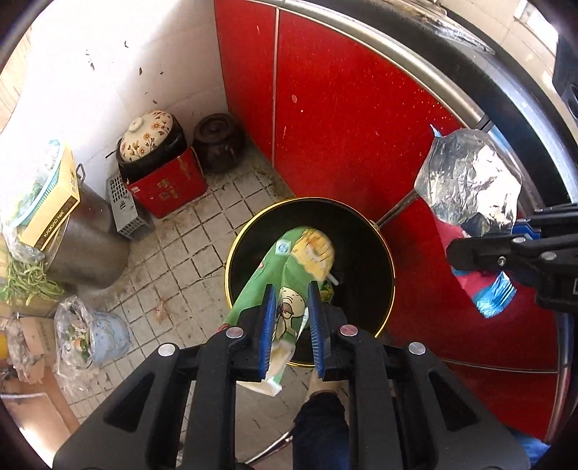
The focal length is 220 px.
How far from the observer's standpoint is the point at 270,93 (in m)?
0.47

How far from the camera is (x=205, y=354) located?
0.204 feet

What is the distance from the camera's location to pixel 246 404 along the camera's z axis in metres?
0.61

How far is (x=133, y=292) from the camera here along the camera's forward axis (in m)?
0.70

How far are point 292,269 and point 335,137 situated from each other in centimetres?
31.7

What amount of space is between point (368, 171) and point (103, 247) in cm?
84.3

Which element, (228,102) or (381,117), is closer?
(381,117)

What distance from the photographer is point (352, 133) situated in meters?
0.33

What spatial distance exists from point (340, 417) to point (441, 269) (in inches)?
16.47

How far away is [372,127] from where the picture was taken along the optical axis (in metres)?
0.28

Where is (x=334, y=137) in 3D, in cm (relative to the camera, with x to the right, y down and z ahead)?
(8.3, -18.1, 37.7)

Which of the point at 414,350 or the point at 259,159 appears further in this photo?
the point at 259,159

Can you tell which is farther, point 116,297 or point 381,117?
point 116,297

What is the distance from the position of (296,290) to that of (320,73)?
1.130 feet

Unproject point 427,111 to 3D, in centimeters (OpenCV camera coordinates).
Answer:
(15.5, -13.9, 18.4)

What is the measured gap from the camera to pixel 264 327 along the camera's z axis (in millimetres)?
82

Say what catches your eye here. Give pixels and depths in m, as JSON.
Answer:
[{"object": "green cartoon-printed packet", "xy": [289, 275], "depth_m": 0.139}, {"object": "round black gold-rimmed bin", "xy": [379, 253], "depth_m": 0.321}]

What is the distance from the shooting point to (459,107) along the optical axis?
143 mm
